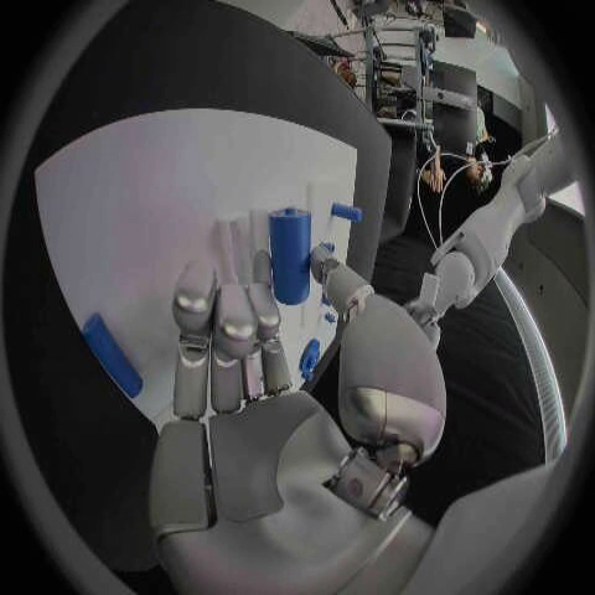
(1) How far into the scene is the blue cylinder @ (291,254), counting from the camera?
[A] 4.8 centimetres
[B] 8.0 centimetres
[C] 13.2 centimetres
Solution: C
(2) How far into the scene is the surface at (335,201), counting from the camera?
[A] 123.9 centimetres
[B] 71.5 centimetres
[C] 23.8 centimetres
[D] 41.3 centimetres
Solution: C
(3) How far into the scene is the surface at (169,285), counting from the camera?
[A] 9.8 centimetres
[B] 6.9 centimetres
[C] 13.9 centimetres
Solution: A
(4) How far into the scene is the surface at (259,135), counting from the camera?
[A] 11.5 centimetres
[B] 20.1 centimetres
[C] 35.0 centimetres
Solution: A
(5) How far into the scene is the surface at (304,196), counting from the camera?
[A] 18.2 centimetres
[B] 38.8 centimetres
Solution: A
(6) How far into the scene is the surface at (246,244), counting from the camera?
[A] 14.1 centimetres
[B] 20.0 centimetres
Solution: A
